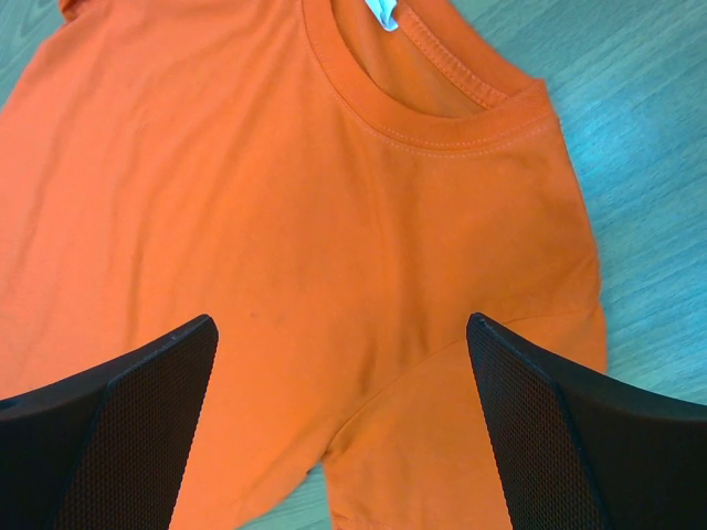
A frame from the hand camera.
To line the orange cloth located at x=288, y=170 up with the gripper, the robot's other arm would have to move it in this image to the right.
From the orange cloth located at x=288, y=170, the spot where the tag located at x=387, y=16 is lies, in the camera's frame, 6.4 centimetres to the right, 8.1 centimetres up and 4.3 centimetres back.
